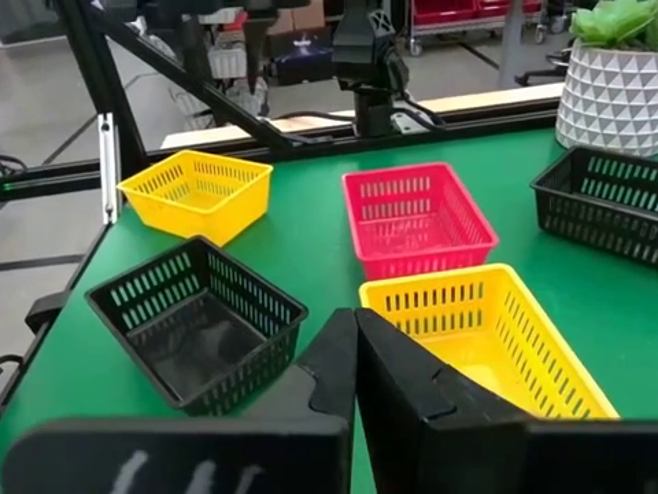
1. Which way must the camera pan, right or left, for the yellow basket at [469, 313] to arrive at the middle of the frame?
Right.
2. In photo terms, if a rope tied to the yellow basket at [469, 313] is pulled rightwards, does the yellow basket at [469, 313] move toward the centre or away from the centre?
Away from the centre.
3. What sign is the black basket at [202, 321]'s horizontal offset from centre if rightward counts as positive, negative or positive?
Negative.
